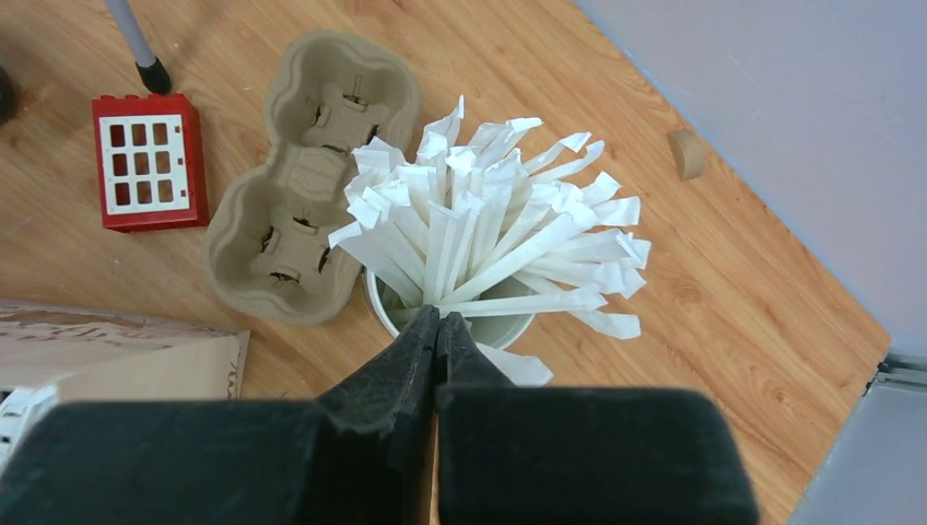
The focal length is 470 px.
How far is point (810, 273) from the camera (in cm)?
51.8
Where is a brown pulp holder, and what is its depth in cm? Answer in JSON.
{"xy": [342, 98], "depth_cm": 38.0}
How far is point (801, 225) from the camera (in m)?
0.501
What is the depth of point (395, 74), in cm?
35.3
